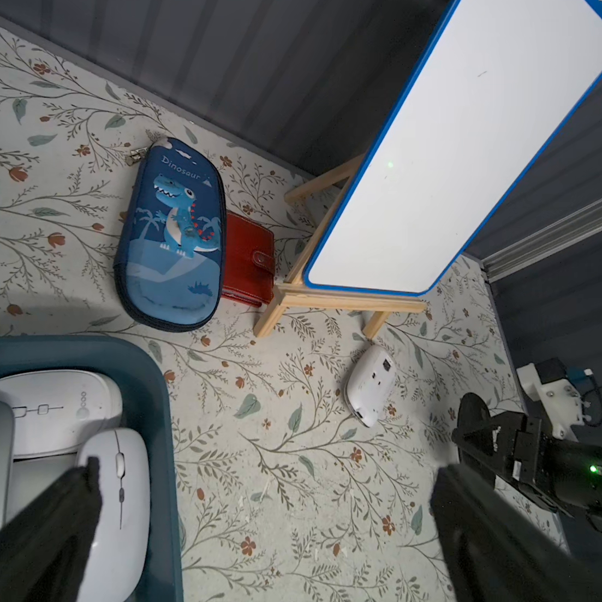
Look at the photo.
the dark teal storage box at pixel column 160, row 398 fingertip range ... 20.7 centimetres
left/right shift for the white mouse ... 13.5 centimetres to the right
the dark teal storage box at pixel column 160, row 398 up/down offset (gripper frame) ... 11.9 centimetres down
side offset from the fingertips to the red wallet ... 1.4 centimetres to the left
